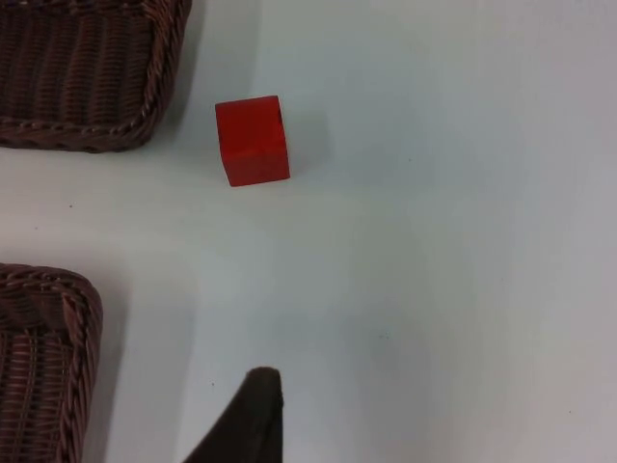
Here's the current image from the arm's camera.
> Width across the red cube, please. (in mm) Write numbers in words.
Forty-nine millimetres.
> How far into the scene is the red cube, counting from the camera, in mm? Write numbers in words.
Four hundred thirty-seven millimetres.
